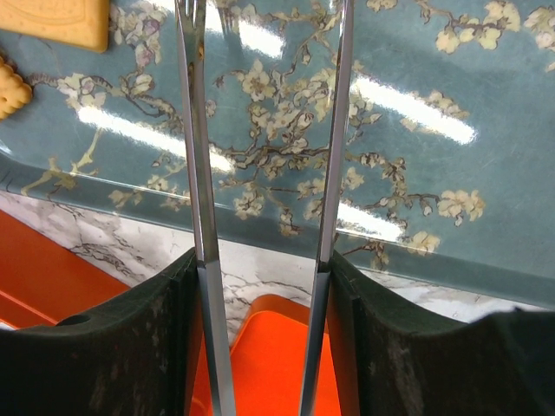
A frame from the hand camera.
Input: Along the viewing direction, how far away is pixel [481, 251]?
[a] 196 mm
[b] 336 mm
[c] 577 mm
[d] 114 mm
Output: a
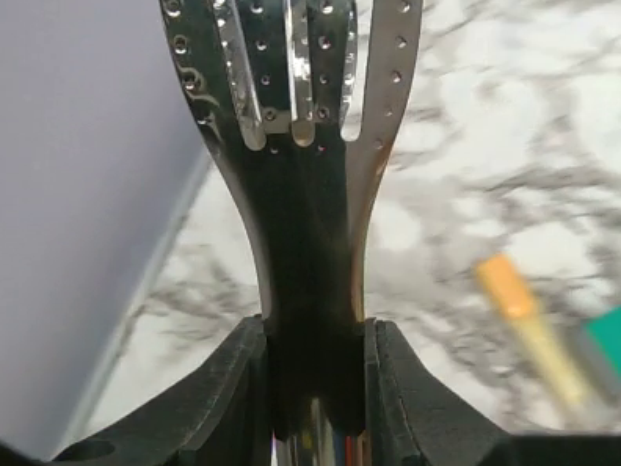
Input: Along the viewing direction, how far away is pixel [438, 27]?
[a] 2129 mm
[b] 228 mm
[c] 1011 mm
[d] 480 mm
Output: d
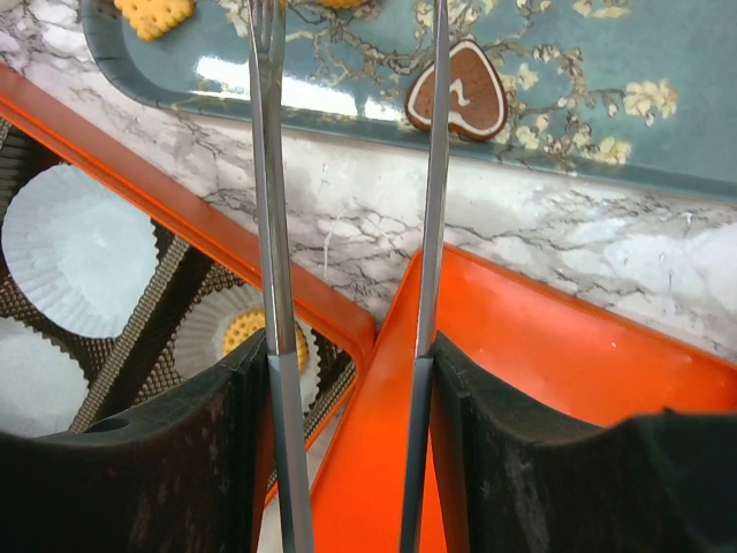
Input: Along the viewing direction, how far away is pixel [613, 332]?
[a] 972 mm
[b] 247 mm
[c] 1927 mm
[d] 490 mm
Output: b
